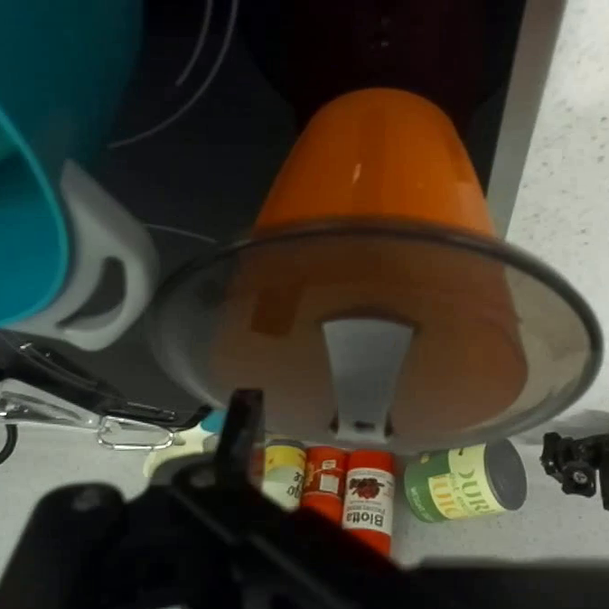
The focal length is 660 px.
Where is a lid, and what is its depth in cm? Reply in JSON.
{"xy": [411, 337], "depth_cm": 14.4}
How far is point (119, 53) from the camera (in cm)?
14.8
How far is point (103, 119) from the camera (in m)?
0.142
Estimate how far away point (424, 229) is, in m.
0.125
